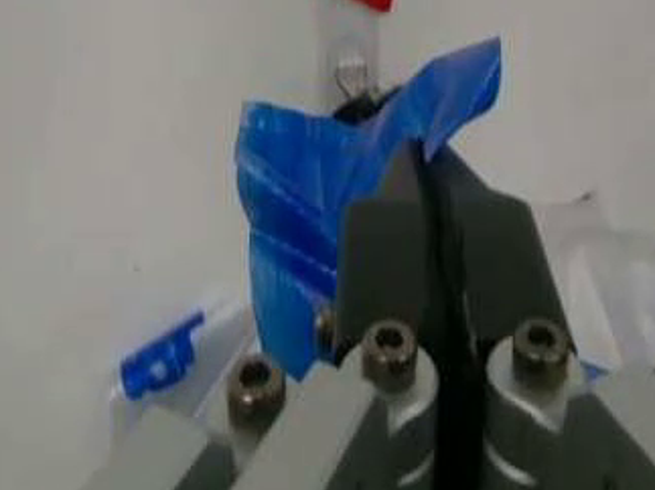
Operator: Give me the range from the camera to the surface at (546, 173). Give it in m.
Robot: 0.466 m
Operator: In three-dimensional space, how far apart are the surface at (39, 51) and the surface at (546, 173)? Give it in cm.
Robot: 33.4 cm
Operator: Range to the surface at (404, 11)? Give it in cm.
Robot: 40.8 cm
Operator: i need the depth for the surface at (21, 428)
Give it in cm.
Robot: 37.8 cm
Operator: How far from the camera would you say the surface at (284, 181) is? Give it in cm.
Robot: 14.4 cm
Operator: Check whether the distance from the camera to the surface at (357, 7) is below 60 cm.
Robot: Yes
